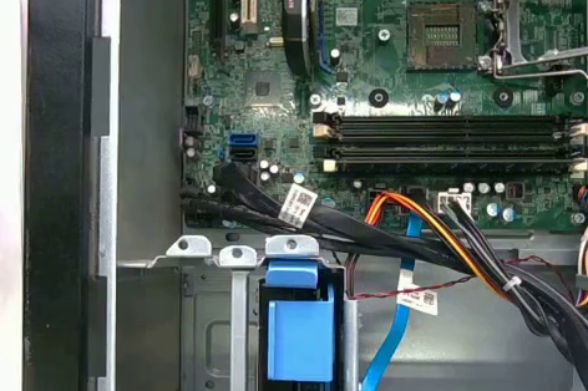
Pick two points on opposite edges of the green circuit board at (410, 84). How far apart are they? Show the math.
Actual size ≈ 24.2 cm
Endpoints: (187, 78), (585, 89)
Size in pixels = √((585 − 187)² + (89 − 78)²) = 398 px
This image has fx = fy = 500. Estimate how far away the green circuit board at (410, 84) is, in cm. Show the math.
Distance from the camera = focal length × actual size ÷ size in pixels = 500 × 24.2 ÷ 398 = 30.4 cm
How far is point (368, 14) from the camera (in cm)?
30.3
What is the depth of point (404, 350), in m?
0.31
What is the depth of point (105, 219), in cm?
15.6
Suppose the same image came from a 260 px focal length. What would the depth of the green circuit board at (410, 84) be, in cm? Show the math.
Distance from the camera = focal length × actual size ÷ size in pixels = 260 × 24.2 ÷ 398 = 15.8 cm
